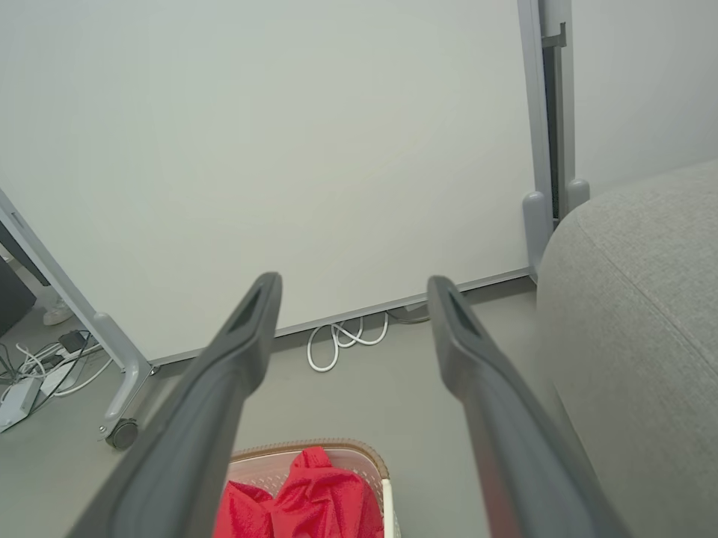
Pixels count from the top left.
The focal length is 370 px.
The spot at pixel x=696, y=39 is less than 110 centimetres from camera, true? Answer yes or no.
yes

Looking at this photo, what's the depth of the spot at pixel x=11, y=477?
~79.9 centimetres

Camera distance of the spot at pixel x=7, y=144?
~61.4 centimetres

For this image, determine the depth of the spot at pixel x=367, y=200.
~66.6 centimetres

Checking: how far is the spot at pixel x=202, y=275 from my camera right now?
~75.1 centimetres

how far away is the spot at pixel x=45, y=325 from the camera in this shot
~151.5 centimetres

